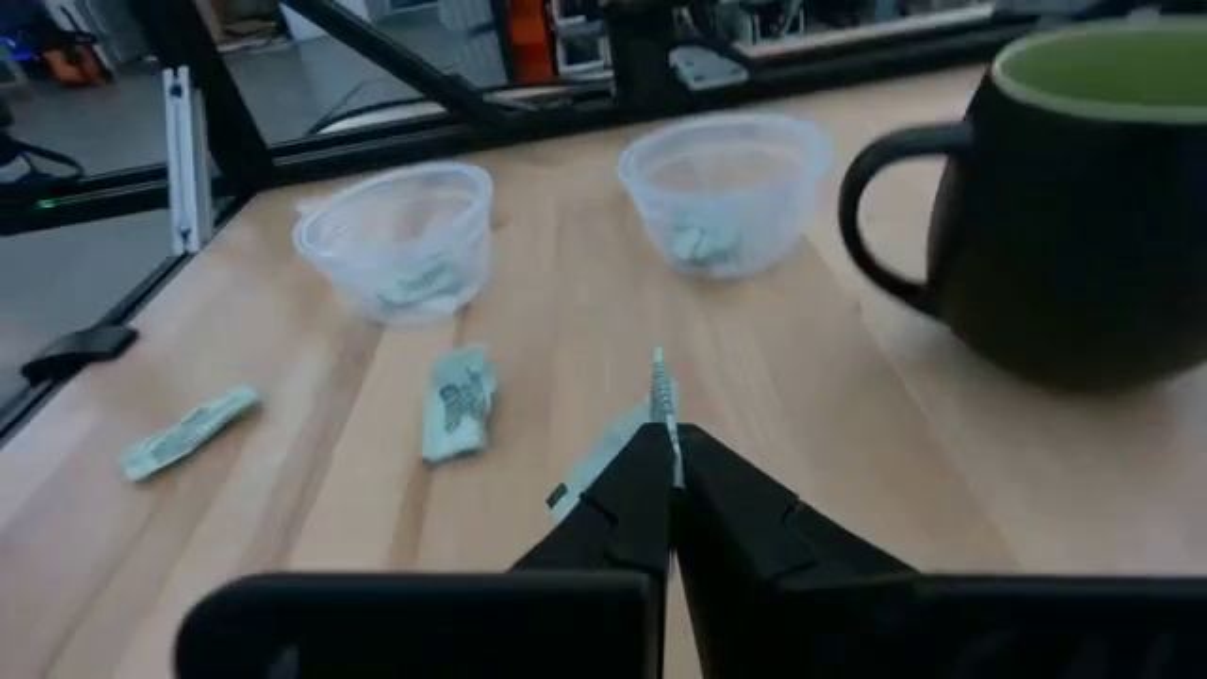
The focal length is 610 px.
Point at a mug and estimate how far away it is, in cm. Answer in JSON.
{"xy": [1066, 246], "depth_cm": 17.8}
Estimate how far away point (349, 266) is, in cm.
29.1
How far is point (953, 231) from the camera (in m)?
0.210
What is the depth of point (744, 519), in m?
0.069
